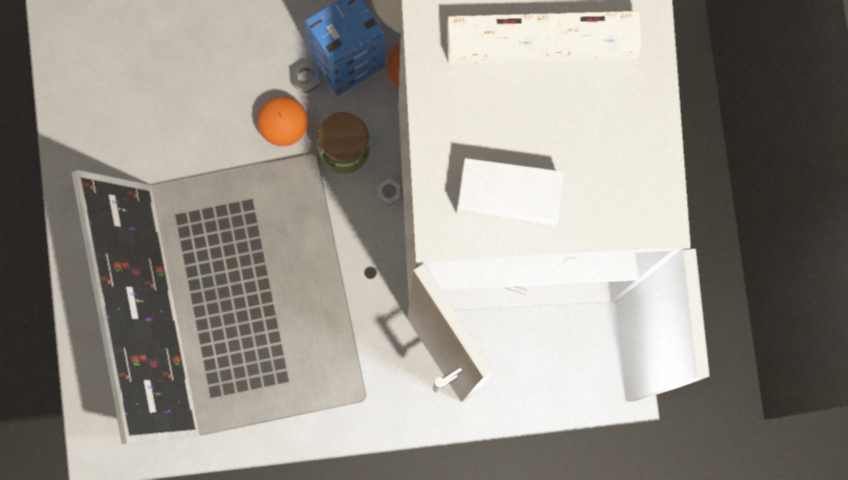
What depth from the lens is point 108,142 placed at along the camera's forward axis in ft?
8.430

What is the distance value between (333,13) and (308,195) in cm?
28.7

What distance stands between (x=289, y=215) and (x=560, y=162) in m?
0.663

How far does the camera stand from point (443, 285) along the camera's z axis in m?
2.247

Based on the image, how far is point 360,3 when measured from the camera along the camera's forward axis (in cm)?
240.0

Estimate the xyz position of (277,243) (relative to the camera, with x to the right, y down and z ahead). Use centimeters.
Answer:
(-20.6, 0.5, 254.3)

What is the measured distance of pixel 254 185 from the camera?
2.553 metres

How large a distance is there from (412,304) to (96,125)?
0.589m

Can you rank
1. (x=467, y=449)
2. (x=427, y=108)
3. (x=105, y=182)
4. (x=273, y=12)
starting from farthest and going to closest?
(x=467, y=449) > (x=273, y=12) > (x=105, y=182) > (x=427, y=108)

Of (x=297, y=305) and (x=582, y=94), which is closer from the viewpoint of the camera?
(x=582, y=94)

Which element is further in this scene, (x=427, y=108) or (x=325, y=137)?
(x=325, y=137)

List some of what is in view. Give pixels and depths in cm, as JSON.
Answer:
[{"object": "jar", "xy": [343, 142], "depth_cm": 247.4}, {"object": "box", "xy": [543, 37], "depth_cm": 195.7}]

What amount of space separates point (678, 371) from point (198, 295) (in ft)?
2.514

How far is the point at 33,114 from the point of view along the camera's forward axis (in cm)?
321.8

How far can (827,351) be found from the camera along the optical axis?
2.676 meters

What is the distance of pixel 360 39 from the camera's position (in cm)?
239.3

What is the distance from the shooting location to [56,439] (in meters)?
3.141

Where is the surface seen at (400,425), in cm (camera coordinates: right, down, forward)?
(-3.3, 25.8, 252.4)
